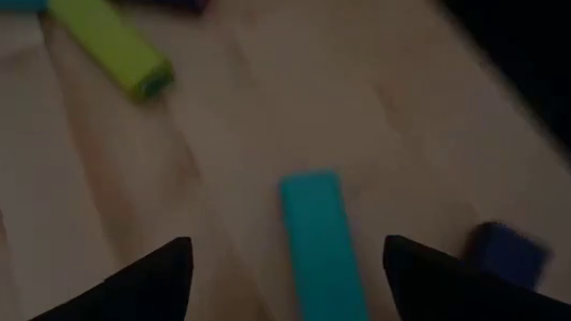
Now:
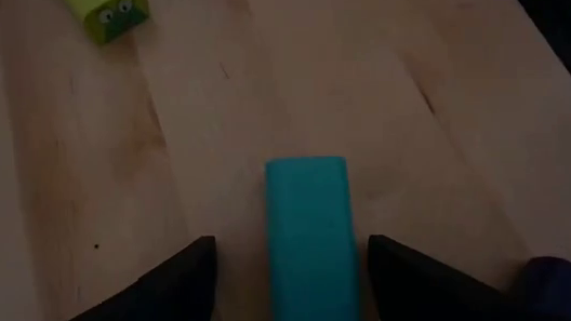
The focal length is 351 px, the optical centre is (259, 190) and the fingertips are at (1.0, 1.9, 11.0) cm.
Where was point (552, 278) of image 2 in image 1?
[491, 238]
